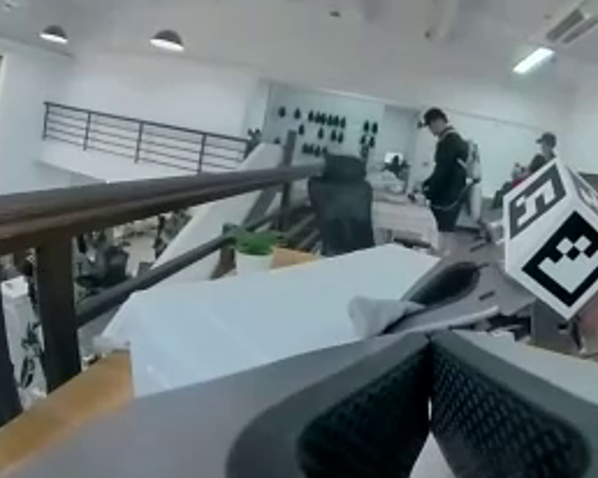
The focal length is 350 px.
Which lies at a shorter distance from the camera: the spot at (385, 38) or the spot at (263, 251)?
the spot at (263, 251)
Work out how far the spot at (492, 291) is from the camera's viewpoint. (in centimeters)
23.6 cm
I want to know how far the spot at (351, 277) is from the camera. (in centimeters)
48.7 cm
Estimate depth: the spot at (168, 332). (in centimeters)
31.5 cm
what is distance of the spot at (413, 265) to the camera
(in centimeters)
56.1 cm
